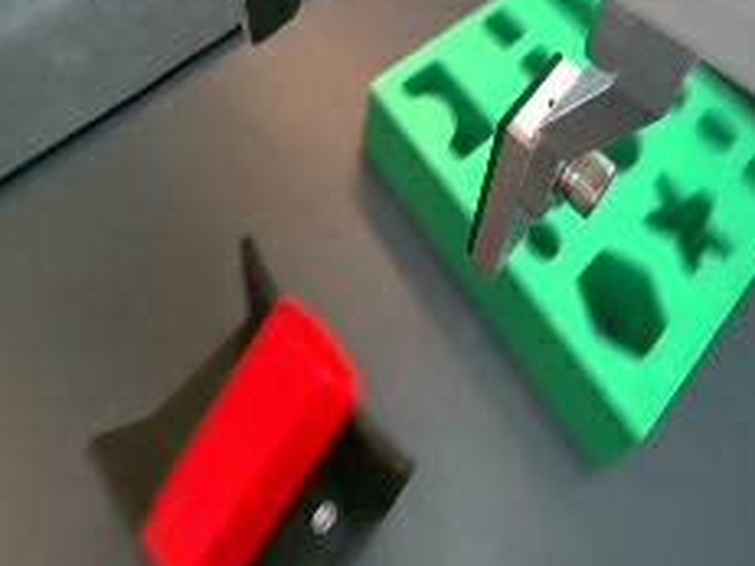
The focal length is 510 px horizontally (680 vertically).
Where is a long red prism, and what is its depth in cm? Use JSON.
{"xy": [292, 384], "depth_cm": 21.2}
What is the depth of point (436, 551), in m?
0.279
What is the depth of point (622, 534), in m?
0.291
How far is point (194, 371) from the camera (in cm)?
30.8
